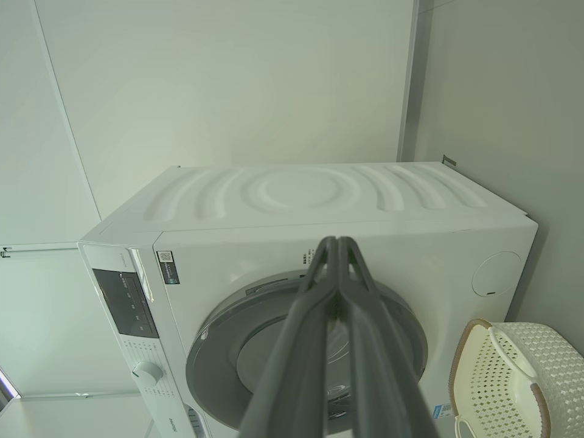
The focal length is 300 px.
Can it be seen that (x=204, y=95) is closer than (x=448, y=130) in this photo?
No

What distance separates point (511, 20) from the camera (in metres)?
0.558

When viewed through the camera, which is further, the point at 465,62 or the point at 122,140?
the point at 122,140

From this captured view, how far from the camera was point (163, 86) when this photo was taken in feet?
3.446

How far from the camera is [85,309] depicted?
1.311 m

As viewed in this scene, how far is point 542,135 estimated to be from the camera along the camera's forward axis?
18.85 inches

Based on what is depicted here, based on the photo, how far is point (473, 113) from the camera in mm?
672

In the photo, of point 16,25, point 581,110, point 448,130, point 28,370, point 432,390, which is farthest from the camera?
point 28,370

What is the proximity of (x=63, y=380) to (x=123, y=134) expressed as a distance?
1232 mm

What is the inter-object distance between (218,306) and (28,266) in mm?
1172

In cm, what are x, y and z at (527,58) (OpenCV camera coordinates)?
(43.5, -30.1, 51.7)

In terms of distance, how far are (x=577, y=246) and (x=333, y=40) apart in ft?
3.030

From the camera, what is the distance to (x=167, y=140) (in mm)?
1099

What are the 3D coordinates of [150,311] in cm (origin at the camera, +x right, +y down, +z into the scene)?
(-22.4, 14.7, 48.7)

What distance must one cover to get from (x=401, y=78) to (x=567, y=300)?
2.931 ft

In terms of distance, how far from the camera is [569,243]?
0.413 metres

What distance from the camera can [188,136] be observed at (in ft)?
3.596

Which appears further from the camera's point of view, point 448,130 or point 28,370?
point 28,370

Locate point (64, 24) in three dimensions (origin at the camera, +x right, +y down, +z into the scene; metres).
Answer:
(-0.688, -0.592, 0.993)

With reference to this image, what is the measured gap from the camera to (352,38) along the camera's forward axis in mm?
1010

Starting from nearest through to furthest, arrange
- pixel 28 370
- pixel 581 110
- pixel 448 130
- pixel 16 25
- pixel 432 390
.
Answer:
pixel 581 110
pixel 432 390
pixel 448 130
pixel 16 25
pixel 28 370

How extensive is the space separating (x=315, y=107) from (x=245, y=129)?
0.838 ft

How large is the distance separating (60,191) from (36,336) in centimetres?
70.4
